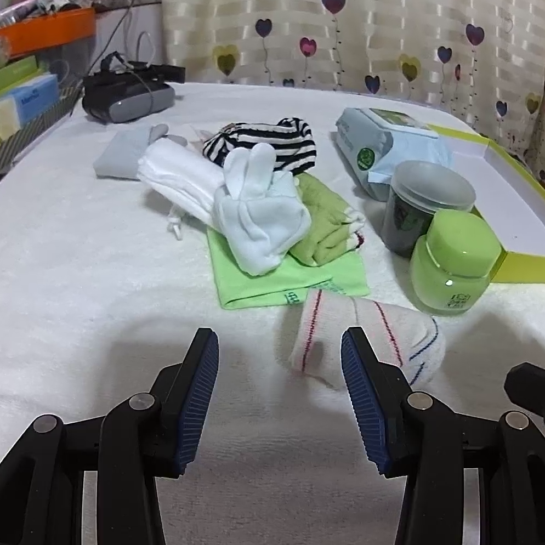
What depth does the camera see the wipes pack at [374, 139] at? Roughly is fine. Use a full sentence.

The distance from the camera to the wipes pack at [374, 139] is 309 mm.

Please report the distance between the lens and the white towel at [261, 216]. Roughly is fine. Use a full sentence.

The distance between the lens and the white towel at [261, 216] is 198 mm.

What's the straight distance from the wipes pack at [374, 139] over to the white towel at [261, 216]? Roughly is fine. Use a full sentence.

The 3D distance between the wipes pack at [374, 139] and the white towel at [261, 216] comes to 176 mm.

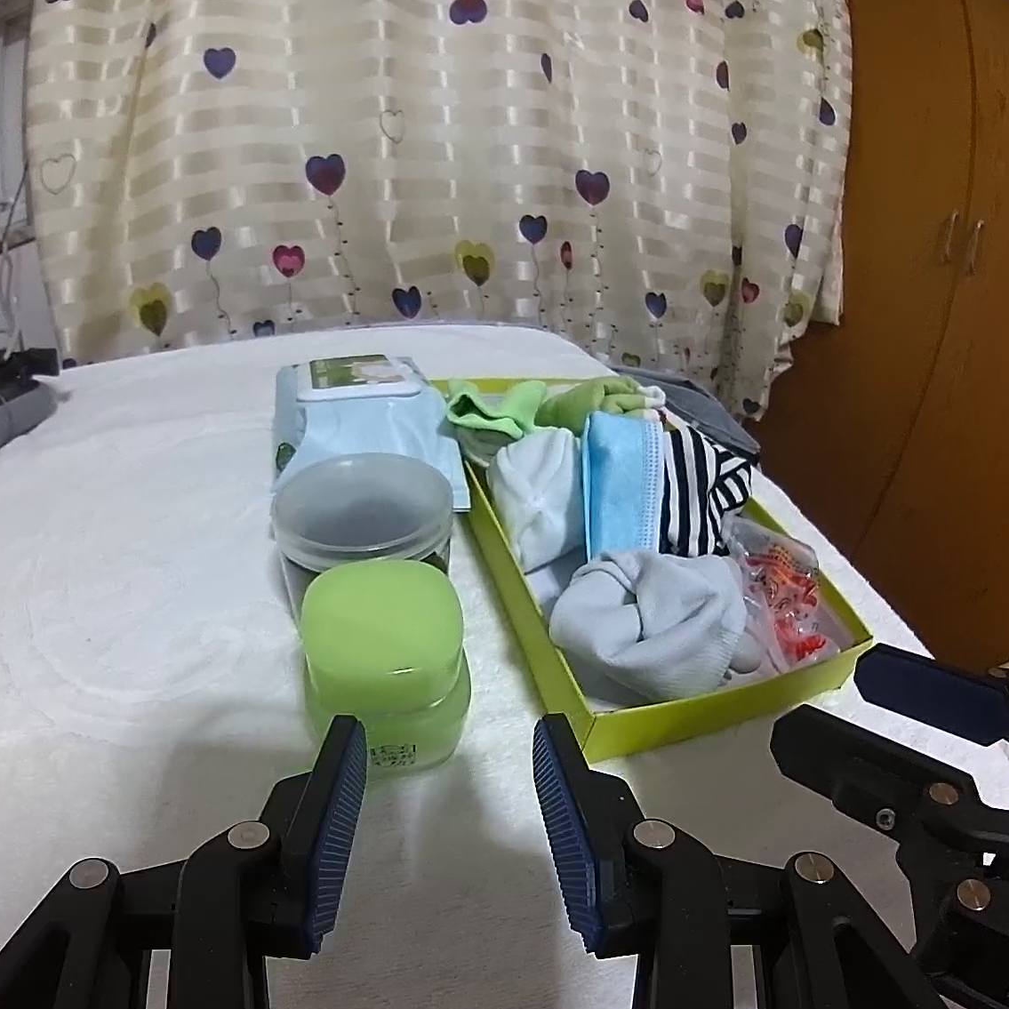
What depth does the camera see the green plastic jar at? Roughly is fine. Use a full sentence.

The distance from the camera to the green plastic jar is 154 mm.

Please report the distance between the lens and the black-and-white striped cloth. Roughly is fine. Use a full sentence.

The distance between the lens and the black-and-white striped cloth is 235 mm.

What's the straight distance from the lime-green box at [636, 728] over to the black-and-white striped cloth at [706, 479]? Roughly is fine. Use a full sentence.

The 3D distance between the lime-green box at [636, 728] and the black-and-white striped cloth at [706, 479] comes to 131 mm.

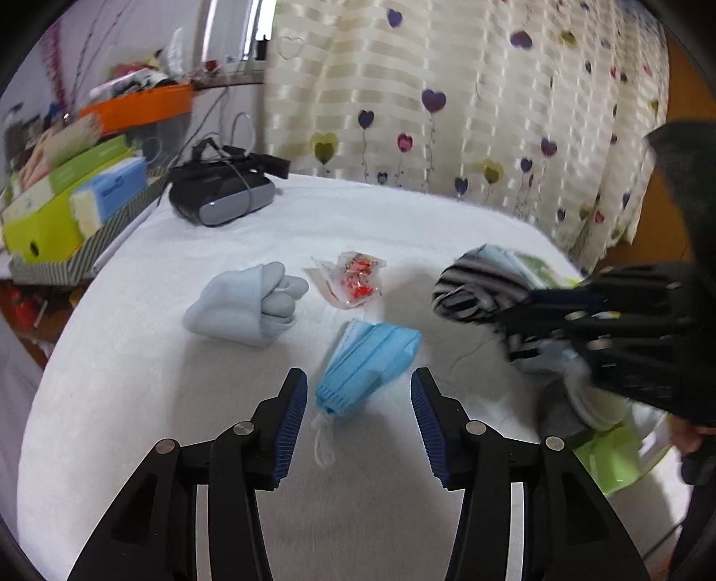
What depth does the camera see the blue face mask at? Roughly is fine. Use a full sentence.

The distance from the camera to the blue face mask is 172 mm.

